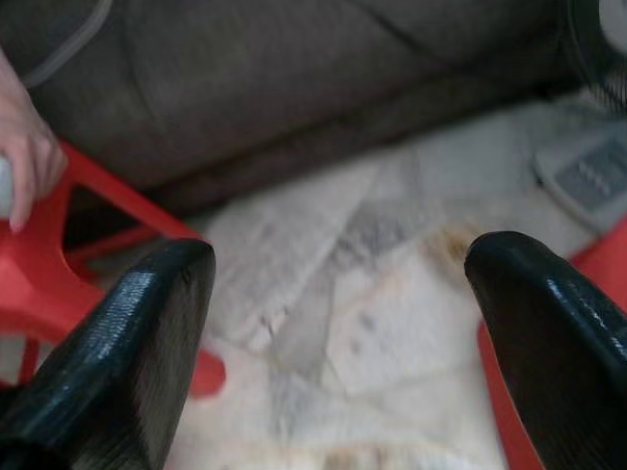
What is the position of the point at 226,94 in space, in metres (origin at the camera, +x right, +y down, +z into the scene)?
(-0.126, -0.205, 0.611)

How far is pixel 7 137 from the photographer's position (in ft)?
1.237

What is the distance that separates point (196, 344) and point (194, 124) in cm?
60.1

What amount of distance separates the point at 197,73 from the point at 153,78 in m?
0.064

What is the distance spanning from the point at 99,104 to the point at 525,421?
0.673 meters

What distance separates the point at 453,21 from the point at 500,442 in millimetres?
597

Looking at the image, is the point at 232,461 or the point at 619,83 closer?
the point at 619,83

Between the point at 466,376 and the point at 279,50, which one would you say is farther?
the point at 466,376

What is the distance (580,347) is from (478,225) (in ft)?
2.473

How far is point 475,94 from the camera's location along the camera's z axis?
0.769 metres

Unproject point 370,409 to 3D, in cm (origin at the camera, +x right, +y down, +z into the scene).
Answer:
(9.0, 27.3, 66.3)

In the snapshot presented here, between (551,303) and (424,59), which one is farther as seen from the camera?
(424,59)

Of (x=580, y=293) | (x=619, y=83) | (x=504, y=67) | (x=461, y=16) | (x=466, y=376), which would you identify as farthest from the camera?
(x=504, y=67)

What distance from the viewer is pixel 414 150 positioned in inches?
34.36

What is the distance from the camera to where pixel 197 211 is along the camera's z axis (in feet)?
3.072

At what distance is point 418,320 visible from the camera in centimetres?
70.9

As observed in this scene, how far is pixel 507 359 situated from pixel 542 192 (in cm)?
79.4

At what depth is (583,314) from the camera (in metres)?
0.064

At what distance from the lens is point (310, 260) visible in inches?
32.17

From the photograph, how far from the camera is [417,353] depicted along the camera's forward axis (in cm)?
68.5

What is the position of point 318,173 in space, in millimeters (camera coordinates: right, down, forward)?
(12, -133, 905)

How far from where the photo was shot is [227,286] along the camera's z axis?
2.740ft

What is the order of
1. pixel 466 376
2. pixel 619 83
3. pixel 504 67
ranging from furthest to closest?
pixel 504 67 > pixel 466 376 > pixel 619 83
